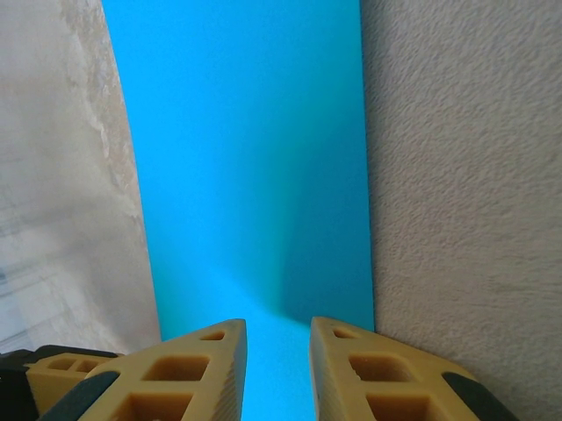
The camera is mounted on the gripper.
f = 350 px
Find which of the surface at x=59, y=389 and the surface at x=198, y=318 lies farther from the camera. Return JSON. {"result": "surface at x=59, y=389"}
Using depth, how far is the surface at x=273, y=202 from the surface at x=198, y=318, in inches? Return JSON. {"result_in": 2.8}
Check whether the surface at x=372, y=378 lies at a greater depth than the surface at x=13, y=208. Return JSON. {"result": false}
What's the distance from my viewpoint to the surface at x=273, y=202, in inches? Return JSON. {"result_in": 3.5}
